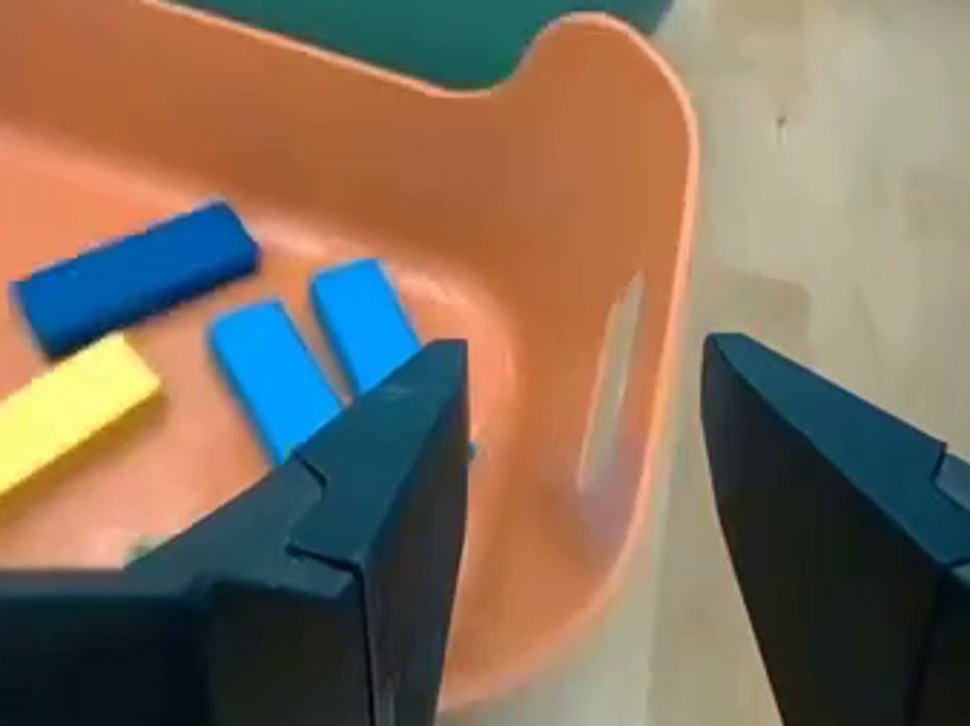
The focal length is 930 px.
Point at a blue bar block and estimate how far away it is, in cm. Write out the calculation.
Position in the image: (136, 276)
Edge pixels: (29, 323), (241, 229)
Span in pixels = sqrt((241 - 29)**2 + (323 - 229)**2) = 232 px
True span ~ 6.9 cm
Distance from the camera = focal length * true span / span in pixels = 930 * 6.9 / 232 = 27.7 cm
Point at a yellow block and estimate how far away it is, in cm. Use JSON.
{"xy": [10, 443], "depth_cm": 24.8}
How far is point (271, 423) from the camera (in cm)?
26.7
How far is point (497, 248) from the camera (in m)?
0.319
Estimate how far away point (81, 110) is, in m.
0.316
